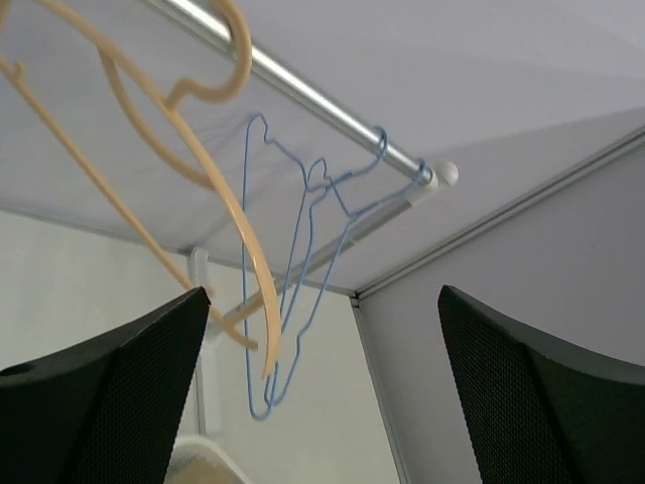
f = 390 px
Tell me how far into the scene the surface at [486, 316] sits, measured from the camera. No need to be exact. About 11 centimeters from the camera.
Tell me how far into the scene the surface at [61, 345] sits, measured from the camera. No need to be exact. About 55 centimeters from the camera.
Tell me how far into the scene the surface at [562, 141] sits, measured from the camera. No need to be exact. About 83 centimeters from the camera.
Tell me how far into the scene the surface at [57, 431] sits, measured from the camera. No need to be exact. About 7 centimeters from the camera.
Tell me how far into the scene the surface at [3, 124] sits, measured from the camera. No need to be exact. About 48 centimeters from the camera.
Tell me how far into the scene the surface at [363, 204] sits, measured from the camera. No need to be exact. About 83 centimeters from the camera.
